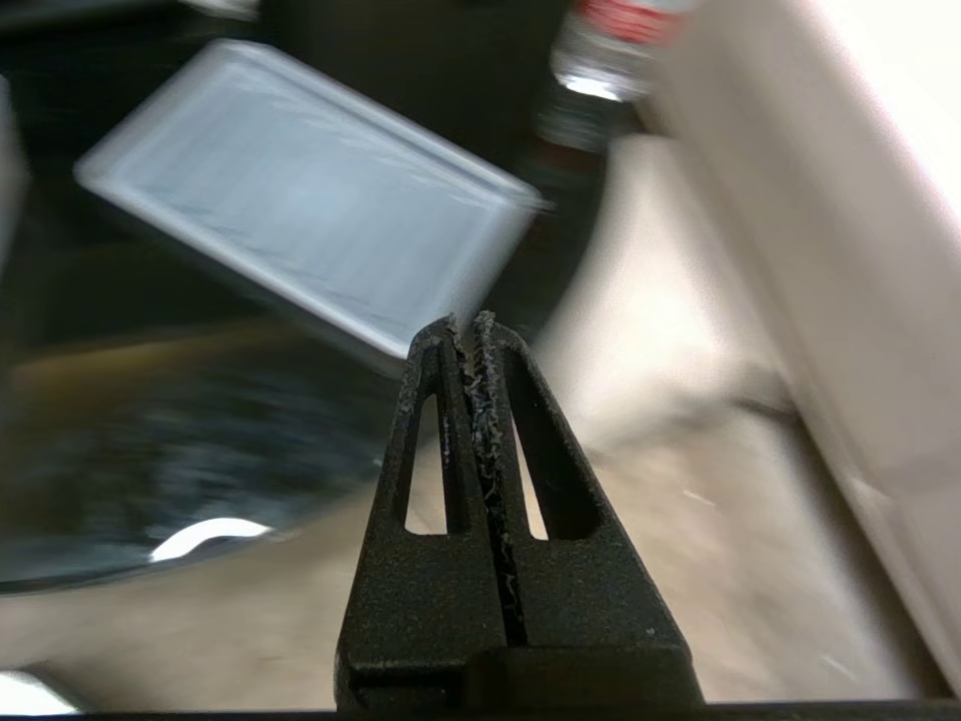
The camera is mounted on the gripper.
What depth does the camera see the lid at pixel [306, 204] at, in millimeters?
491
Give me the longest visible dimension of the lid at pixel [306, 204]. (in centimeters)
30.3
